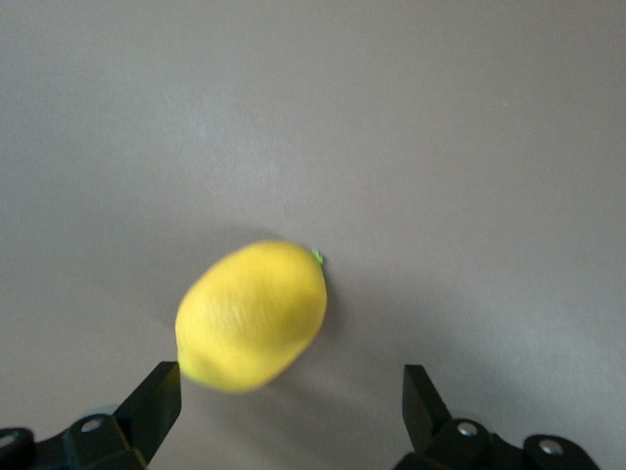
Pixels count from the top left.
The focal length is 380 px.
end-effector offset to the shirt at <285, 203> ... not in view
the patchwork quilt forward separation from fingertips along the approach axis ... not in view
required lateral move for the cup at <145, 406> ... not in view
